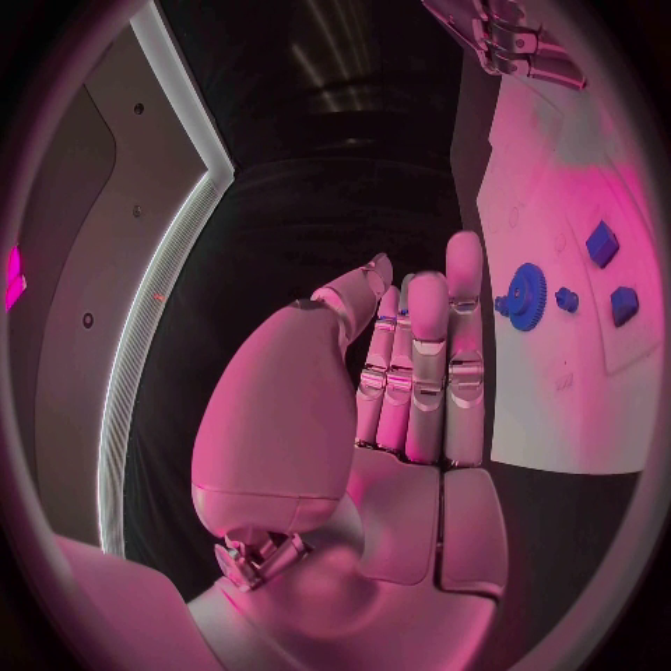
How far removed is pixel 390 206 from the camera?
30.82 inches

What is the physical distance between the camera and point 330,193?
35.60 inches

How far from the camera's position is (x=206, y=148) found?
1150 millimetres

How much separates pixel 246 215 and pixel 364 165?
77.5 centimetres

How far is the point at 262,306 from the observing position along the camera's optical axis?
78.3 cm

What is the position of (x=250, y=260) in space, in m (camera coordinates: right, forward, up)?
(-0.451, 0.898, 0.312)

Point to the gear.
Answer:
[526, 297]

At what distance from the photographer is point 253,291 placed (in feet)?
2.702

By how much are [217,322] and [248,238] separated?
0.426m

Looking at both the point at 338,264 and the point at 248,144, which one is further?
the point at 248,144

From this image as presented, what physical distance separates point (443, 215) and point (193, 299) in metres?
1.400

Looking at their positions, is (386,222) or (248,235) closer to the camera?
(386,222)

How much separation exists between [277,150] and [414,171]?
3.434 ft

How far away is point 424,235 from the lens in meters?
0.699

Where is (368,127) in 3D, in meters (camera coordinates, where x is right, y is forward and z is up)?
(0.188, 0.880, 1.013)

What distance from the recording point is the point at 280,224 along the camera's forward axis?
3.036ft

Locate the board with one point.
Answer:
(559, 393)

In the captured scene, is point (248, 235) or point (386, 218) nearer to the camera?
point (386, 218)

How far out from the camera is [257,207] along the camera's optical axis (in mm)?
1051
